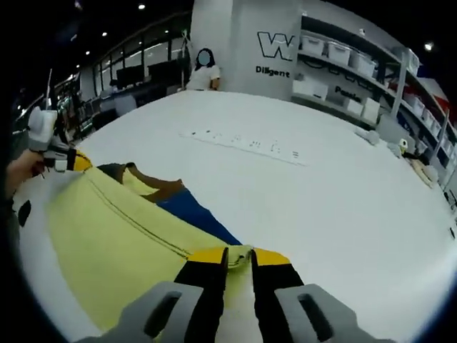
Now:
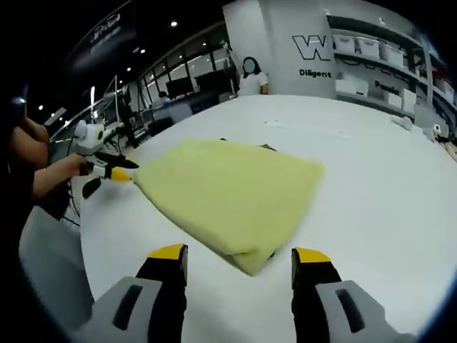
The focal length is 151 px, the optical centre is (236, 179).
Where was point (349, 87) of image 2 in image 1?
[307, 89]
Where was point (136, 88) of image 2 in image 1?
[91, 74]
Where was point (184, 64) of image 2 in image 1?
[141, 51]
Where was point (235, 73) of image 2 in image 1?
[188, 65]
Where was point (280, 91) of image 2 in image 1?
[231, 87]
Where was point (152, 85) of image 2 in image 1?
[106, 72]
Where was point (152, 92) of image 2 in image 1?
[105, 79]
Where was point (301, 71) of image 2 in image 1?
[258, 67]
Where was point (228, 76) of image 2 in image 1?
[181, 67]
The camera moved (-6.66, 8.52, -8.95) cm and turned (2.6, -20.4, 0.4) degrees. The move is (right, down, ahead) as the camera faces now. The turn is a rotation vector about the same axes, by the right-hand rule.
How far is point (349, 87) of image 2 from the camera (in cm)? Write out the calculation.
Same point in image 1: (307, 89)
Lens distortion: too large to triangulate
Estimated depth ≈ 120.0 cm
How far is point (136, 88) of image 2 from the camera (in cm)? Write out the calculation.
Same point in image 1: (91, 74)
Lens distortion: too large to triangulate
Estimated depth ≈ 430.3 cm
